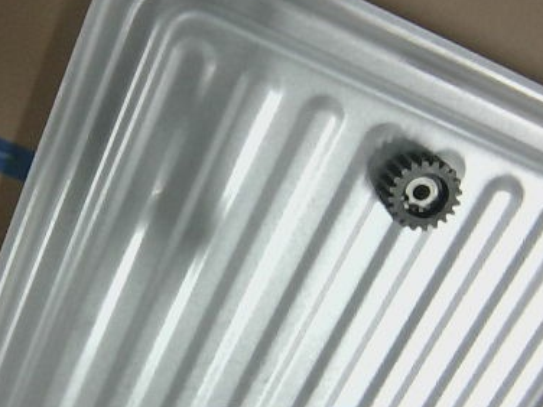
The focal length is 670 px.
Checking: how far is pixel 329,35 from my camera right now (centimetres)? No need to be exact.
Looks like 19 cm.

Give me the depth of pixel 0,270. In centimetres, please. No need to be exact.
19 cm from the camera.

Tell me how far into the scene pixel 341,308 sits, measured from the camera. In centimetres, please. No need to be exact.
Somewhere near 21 cm.

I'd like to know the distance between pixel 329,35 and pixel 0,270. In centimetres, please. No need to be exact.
~11 cm

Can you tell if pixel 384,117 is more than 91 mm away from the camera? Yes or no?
Yes

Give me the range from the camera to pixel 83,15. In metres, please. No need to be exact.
Roughly 0.18 m from the viewpoint.

